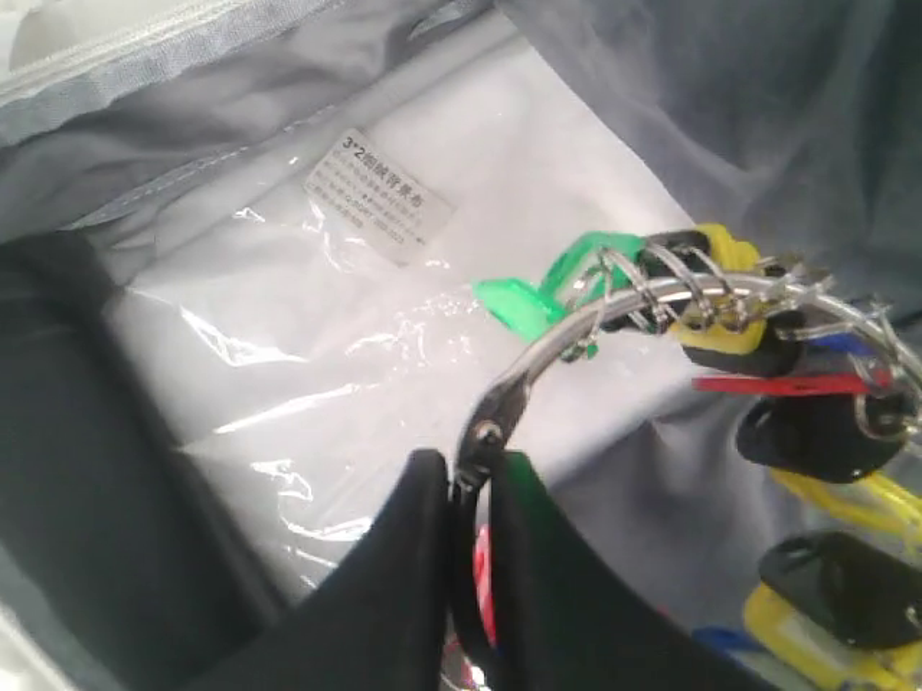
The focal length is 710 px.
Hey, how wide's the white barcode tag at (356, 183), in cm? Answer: 2.9 cm
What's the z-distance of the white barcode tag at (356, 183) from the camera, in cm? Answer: 27.0 cm
